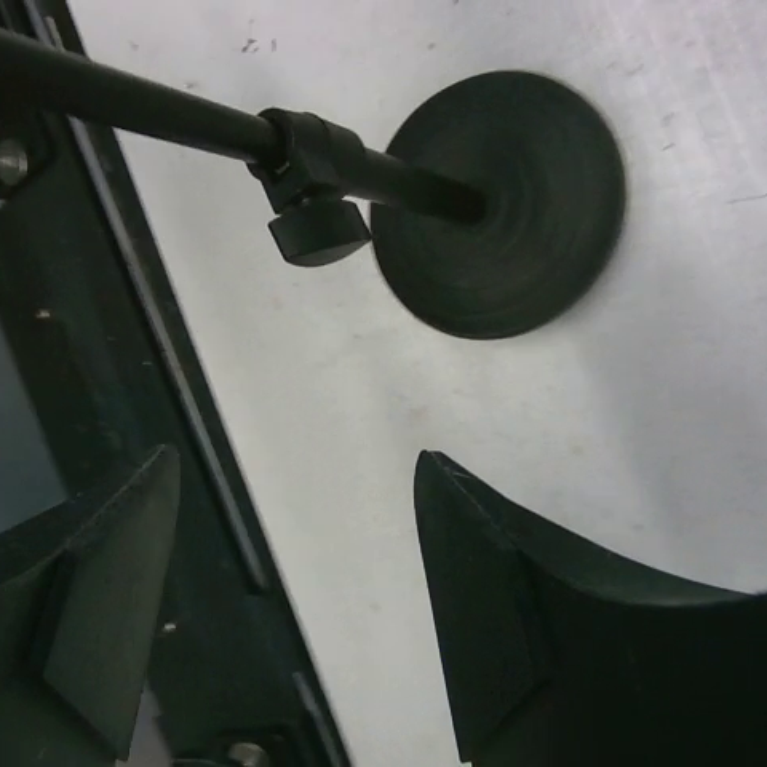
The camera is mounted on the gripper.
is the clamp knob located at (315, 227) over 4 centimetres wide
No
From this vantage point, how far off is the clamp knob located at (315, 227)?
16.7 centimetres
